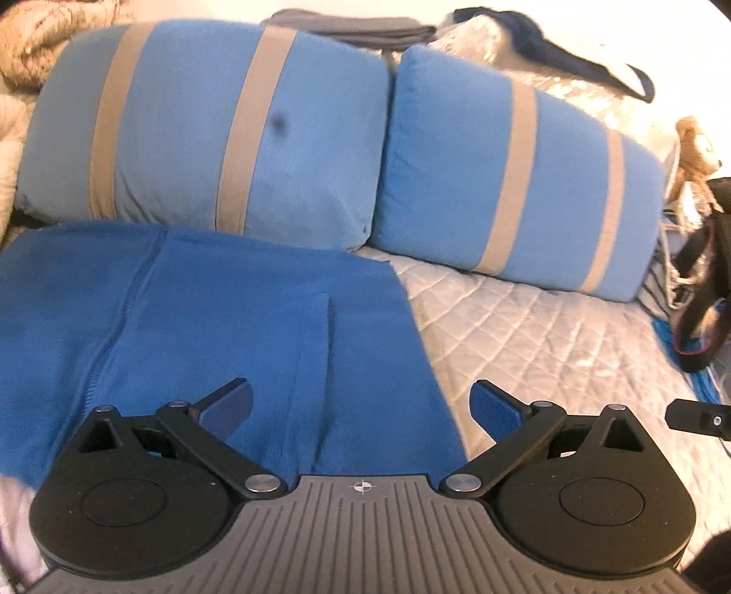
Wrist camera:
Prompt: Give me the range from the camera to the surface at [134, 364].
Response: about 7.9 inches

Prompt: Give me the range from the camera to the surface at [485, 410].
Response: about 4.5 inches

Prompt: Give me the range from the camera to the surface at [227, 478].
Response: about 2.4 inches

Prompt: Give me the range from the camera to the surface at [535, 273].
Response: about 19.4 inches

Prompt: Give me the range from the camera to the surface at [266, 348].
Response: about 9.5 inches

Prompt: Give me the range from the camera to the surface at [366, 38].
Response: about 15.3 inches

